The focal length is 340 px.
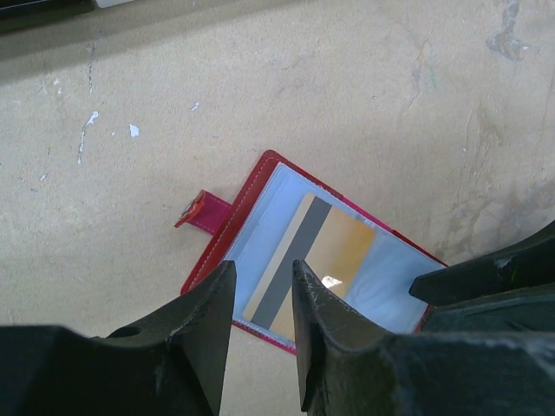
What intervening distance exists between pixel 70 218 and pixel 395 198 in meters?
0.200

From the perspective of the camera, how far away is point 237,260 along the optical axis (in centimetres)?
19.7

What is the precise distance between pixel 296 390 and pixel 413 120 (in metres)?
0.198

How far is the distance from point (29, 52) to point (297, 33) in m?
0.148

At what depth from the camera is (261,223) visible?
200mm

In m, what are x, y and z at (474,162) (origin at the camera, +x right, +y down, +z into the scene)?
(0.142, -0.036, 0.247)

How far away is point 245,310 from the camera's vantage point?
199 millimetres

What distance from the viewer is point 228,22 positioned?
19.9 centimetres

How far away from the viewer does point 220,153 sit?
20.1cm

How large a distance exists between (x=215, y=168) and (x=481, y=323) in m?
0.158

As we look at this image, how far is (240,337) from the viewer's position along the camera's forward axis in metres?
0.210

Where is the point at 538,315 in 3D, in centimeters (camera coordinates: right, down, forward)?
(11.0, 4.5, 14.3)

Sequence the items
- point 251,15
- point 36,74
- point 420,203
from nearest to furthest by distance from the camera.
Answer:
point 36,74 < point 251,15 < point 420,203

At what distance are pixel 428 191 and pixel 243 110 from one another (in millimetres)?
140

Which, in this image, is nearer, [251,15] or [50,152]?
[50,152]

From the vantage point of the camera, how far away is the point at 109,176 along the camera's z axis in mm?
186

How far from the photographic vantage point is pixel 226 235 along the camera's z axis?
19.9 cm

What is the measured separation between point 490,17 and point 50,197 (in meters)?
0.315

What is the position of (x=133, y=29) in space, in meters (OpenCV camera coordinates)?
(-0.083, -0.101, 0.186)

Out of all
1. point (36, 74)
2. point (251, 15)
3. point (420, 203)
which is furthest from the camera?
point (420, 203)

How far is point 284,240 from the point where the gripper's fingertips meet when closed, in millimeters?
56

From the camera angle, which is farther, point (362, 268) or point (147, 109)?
point (362, 268)

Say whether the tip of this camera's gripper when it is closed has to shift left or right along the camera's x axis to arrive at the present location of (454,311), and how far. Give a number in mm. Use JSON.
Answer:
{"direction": "right", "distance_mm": 88}

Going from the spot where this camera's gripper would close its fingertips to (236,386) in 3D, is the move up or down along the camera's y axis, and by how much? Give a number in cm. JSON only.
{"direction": "down", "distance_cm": 8.6}

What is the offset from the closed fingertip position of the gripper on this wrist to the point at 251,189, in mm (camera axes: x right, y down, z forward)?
(-10, -38, 54)

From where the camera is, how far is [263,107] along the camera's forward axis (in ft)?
0.676
